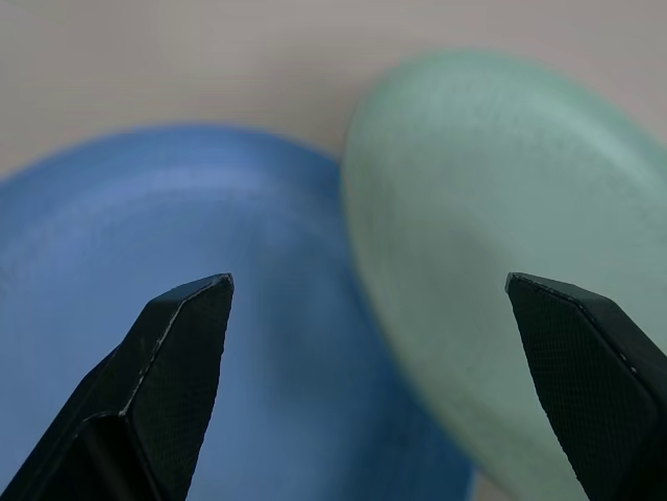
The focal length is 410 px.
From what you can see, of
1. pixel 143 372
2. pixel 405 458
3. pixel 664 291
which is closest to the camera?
pixel 143 372

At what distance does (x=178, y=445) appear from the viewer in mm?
68

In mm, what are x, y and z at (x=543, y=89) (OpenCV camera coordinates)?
(103, -81, 200)

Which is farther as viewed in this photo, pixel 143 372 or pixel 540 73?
pixel 540 73

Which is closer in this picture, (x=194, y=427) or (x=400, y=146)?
(x=194, y=427)

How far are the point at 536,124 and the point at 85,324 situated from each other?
0.21 m

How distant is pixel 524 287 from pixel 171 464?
8.0cm

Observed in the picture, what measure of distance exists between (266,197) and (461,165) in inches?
3.39

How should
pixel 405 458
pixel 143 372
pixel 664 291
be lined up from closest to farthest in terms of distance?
pixel 143 372, pixel 405 458, pixel 664 291

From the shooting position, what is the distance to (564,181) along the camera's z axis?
19.2 cm

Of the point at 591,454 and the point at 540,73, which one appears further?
the point at 540,73

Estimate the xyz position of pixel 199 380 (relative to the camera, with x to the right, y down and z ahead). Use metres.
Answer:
(-0.026, 0.025, 0.078)

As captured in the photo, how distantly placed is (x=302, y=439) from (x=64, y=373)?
0.255ft

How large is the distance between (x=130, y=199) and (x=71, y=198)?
19 mm

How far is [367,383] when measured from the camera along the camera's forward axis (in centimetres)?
13.6

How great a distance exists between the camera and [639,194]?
7.67 inches

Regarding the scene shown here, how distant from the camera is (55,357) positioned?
0.424 ft

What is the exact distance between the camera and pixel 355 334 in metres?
0.14

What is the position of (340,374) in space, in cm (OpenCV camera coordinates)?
(0.2, 4.0, 13.6)

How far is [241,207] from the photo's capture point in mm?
159

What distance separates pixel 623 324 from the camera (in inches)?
2.81

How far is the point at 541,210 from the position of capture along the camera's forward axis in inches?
7.21

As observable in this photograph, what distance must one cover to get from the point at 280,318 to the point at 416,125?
100 mm
